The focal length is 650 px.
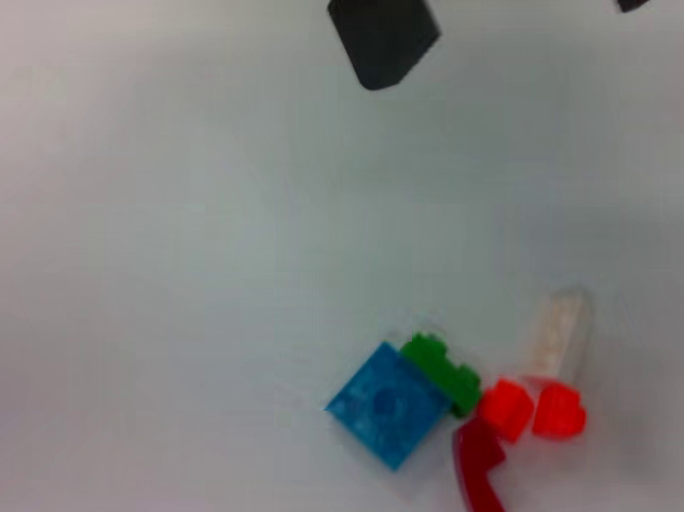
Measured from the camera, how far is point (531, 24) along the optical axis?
0.974 feet

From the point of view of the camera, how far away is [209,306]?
0.817 ft

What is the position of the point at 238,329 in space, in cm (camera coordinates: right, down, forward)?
(-3.9, 2.8, 24.6)

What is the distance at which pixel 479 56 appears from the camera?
0.29m

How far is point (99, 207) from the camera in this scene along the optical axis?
26.3cm

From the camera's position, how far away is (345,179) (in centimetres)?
26.9

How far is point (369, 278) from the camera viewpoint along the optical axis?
25.4 centimetres

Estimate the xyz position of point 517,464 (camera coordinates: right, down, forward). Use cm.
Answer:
(6.2, 7.3, 23.1)

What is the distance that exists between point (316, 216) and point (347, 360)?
60 mm

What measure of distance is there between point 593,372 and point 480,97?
124 millimetres

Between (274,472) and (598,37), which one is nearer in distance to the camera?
(274,472)

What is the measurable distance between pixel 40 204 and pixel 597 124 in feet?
0.76

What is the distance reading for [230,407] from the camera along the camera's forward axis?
0.24 metres

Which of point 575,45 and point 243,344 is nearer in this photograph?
point 243,344

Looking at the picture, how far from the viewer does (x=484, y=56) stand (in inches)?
11.45

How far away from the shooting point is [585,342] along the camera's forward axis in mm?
243

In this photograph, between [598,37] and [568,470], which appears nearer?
[568,470]

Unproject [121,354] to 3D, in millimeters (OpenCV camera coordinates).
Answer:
(-81, 36, 242)

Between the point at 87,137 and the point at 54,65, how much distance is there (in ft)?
0.13

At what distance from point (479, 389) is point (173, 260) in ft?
0.41

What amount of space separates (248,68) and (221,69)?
1.2cm
